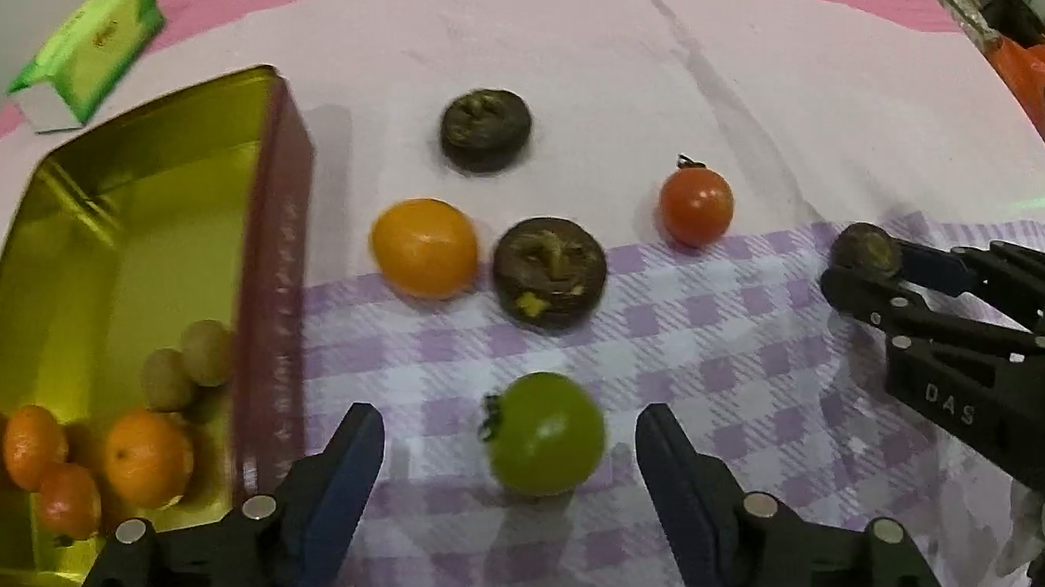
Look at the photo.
Q1. Looking at this photo, what's the depth of the orange fruit at column 424, row 247? (in cm)
A1. 15.7

Q2. 7.3 centimeters wide hole, the dark brown fruit at column 549, row 272 pass or not
A2. Yes.

Q3. Distance, the gold tin at column 121, row 244 to the orange fruit at column 424, row 247? (in cm)
A3. 18.4

Q4. closer one? the dark brown fruit at column 549, row 272 / the gold tin at column 121, row 244
A4. dark brown fruit

Q5. How wide is the orange fruit at column 424, row 247 from the gripper's point of view? (in cm)
A5. 3.9

Q6. At what distance from the camera does the checked cloth at column 746, row 321 appear? (in cm)
A6. 17.5

